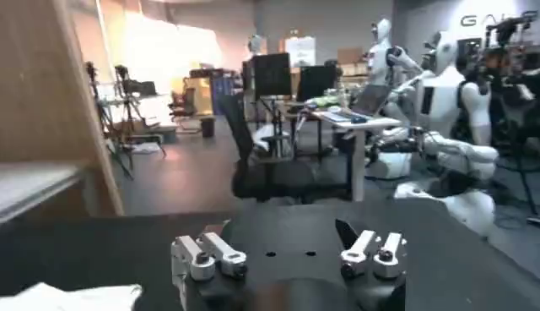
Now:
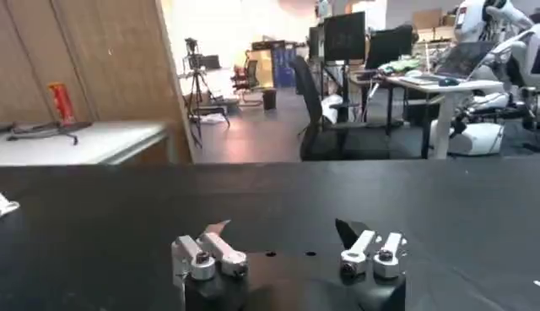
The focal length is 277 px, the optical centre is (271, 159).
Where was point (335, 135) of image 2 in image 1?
[264, 169]
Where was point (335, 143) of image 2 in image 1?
[264, 177]
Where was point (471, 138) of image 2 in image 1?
[386, 164]
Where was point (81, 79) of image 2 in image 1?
out of view
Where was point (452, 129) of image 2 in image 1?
[368, 159]
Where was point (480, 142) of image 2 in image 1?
[394, 167]
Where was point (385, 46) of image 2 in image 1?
[312, 79]
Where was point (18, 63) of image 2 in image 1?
out of view
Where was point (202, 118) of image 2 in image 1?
[134, 148]
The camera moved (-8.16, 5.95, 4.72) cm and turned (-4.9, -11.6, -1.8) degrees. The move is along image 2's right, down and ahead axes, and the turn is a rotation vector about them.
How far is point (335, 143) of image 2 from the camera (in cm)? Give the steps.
In image 1: (264, 177)
Lens distortion: small
Corrected for the turn = (264, 177) rotated by (4.9, 11.6, 1.8) degrees = (320, 154)
Parallax in x = 320 - 335 = -15 px
Pixels from centre = 320 - 271 = 49 px
Depth = (focal length · move right - pixels from centre · move ahead) / parallax = (277 · (-8.16) - 49 · 4.72) / (-15) = (-2260.32 - 231.28) / (-15) = -2491.6 / (-15) = 166.1 cm
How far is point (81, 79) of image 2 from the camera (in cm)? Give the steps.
In image 1: out of view, so can't triangulate
Estimated depth ≈ 150.1 cm
